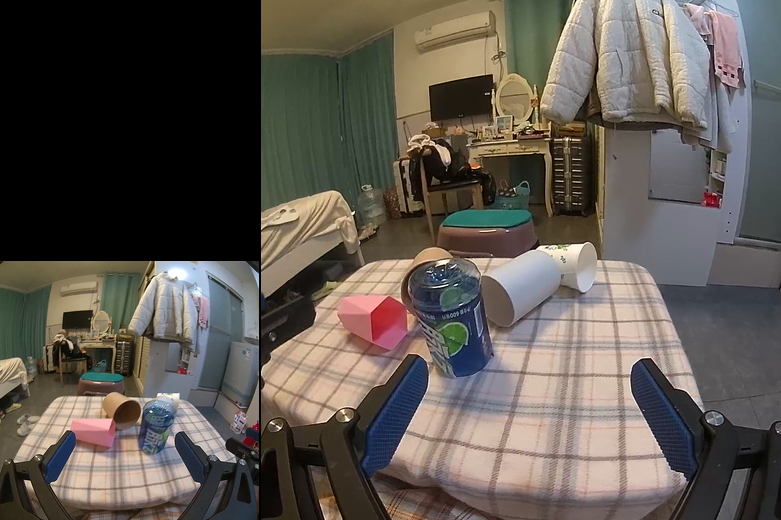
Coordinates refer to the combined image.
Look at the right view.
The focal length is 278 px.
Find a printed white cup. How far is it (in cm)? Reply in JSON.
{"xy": [573, 264], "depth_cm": 37.1}
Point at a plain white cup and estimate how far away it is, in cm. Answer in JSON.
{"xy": [522, 286], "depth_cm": 32.8}
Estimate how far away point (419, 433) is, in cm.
21.2
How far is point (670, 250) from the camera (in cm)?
125.9
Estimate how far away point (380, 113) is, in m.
2.623
